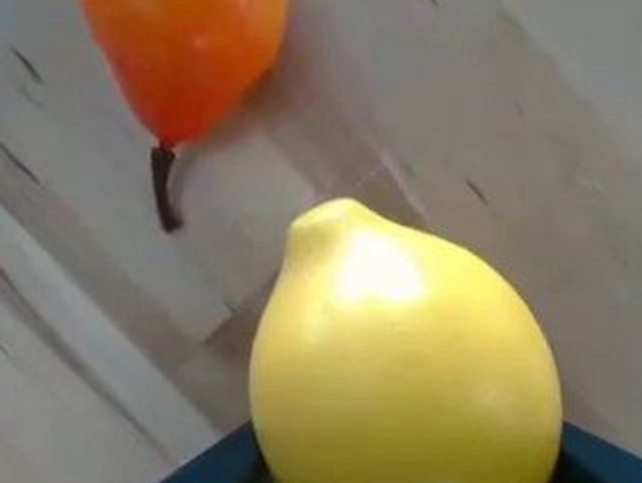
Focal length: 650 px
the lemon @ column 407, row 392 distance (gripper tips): 3.1 centimeters.
